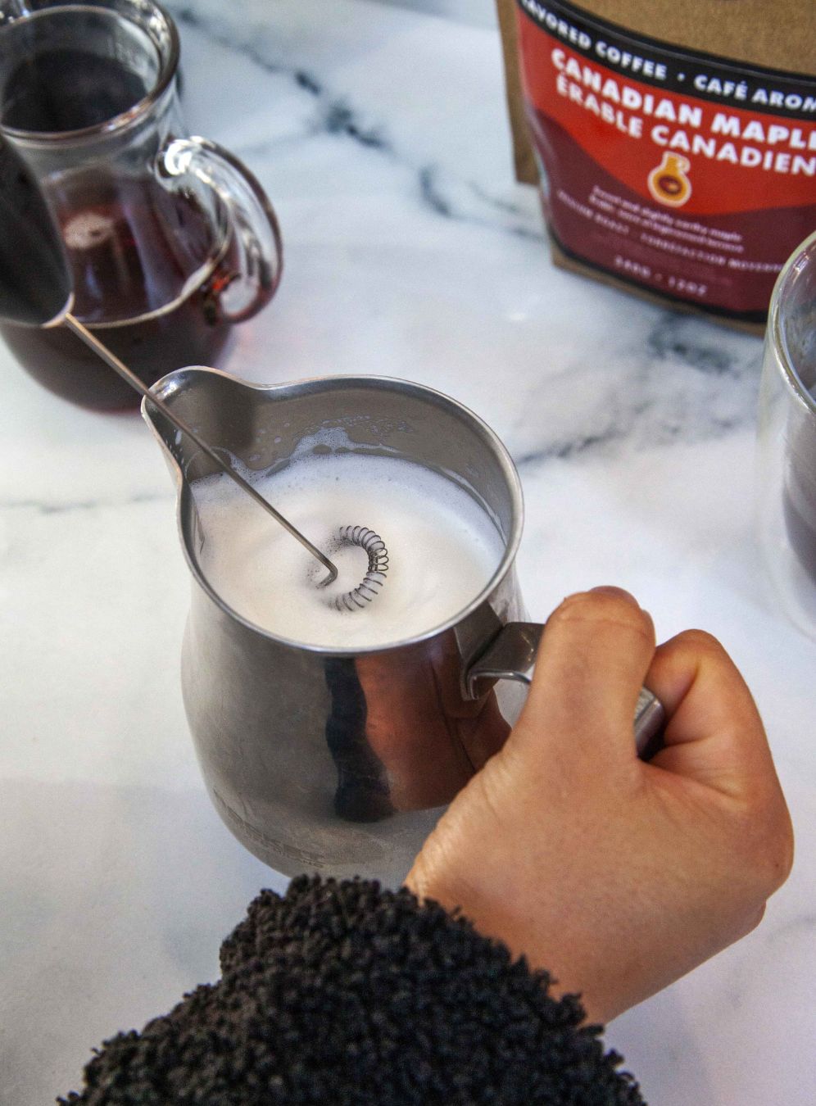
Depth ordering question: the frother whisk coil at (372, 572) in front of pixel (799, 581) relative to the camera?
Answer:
yes
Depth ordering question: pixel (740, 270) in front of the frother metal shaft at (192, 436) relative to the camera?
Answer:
no
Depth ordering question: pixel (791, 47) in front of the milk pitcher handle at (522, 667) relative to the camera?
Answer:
no
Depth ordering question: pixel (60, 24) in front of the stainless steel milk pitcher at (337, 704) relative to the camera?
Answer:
no
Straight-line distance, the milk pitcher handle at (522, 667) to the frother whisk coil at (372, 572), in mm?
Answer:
52 millimetres
